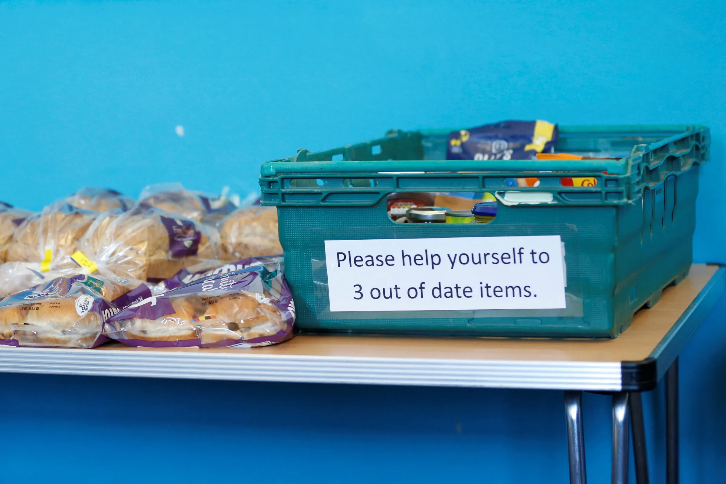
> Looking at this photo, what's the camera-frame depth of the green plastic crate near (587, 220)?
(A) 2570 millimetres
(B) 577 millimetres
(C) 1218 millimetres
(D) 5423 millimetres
(C) 1218 millimetres
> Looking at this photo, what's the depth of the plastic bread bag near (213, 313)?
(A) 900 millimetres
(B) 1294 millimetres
(B) 1294 millimetres
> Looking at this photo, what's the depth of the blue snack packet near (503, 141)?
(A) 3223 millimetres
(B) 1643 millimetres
(B) 1643 millimetres
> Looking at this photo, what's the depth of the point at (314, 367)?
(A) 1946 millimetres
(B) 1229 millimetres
(B) 1229 millimetres
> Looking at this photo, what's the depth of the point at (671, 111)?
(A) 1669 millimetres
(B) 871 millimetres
(A) 1669 millimetres
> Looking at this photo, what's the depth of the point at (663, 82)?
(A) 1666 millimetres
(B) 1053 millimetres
(A) 1666 millimetres
